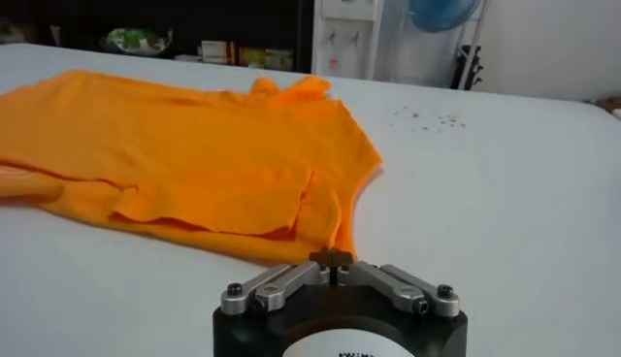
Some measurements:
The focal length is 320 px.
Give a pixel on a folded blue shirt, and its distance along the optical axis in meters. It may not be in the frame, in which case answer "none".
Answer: none
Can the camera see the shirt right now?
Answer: Yes
